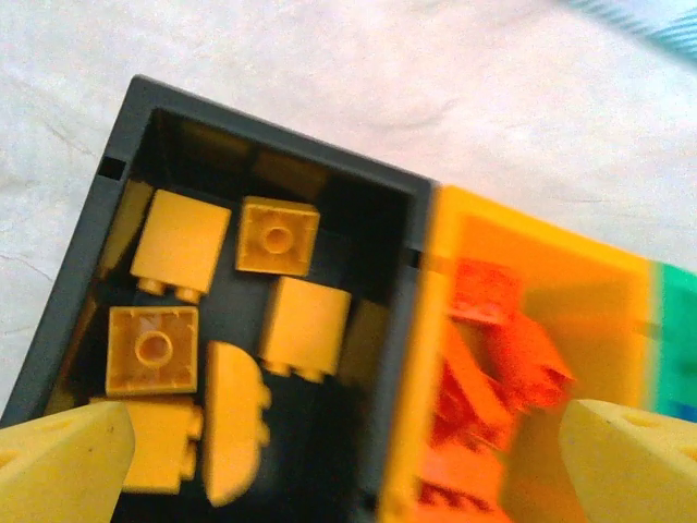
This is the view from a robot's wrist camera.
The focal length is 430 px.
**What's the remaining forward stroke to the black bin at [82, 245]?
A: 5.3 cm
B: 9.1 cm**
A: 5.3 cm

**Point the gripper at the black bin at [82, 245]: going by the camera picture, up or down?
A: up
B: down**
A: up

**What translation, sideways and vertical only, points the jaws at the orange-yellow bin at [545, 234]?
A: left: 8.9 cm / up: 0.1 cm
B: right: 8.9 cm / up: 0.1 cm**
B: right: 8.9 cm / up: 0.1 cm

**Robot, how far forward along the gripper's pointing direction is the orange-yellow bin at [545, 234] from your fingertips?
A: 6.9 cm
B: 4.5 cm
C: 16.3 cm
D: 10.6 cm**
D: 10.6 cm

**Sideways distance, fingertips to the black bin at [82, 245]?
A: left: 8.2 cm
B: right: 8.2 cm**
A: left: 8.2 cm

